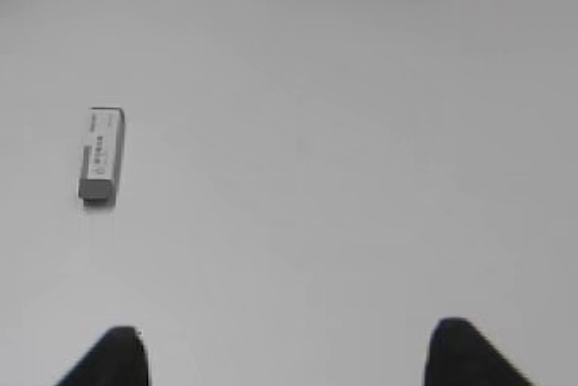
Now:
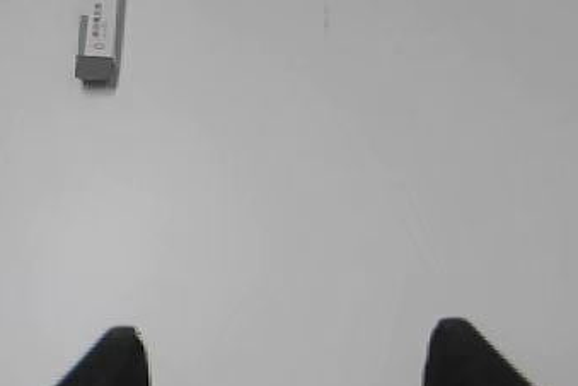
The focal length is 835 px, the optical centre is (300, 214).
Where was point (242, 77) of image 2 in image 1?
[227, 196]
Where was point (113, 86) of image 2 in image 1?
[111, 205]
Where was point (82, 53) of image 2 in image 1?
[85, 177]
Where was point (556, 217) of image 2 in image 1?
[512, 313]
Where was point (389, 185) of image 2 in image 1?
[359, 286]
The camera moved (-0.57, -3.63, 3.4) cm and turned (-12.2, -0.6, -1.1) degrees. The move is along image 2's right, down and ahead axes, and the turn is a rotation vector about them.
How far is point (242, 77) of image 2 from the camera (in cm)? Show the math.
In image 1: (227, 196)
Lens distortion: small
Corrected for the turn = (227, 196) rotated by (12.2, 0.6, 1.1) degrees = (236, 13)
Parallax in y = 13 - 77 = -64 px
Pixels from centre = 13 - 214 = -201 px
Depth = (focal length * move down - pixels from centre * move ahead) / parallax = (835 * (-3.63) - (-201) * 3.4) / (-64) = (-3031.05 - (-683.4)) / (-64) = -2347.65 / (-64) = 36.7 cm
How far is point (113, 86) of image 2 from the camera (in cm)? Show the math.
In image 1: (111, 205)
Lens distortion: small
Corrected for the turn = (111, 205) rotated by (12.2, 0.6, 1.1) degrees = (117, 21)
Parallax in y = 21 - 86 = -65 px
Pixels from centre = 21 - 214 = -193 px
Depth = (focal length * move down - pixels from centre * move ahead) / parallax = (835 * (-3.63) - (-193) * 3.4) / (-65) = (-3031.05 - (-656.2)) / (-65) = -2374.85 / (-65) = 36.5 cm
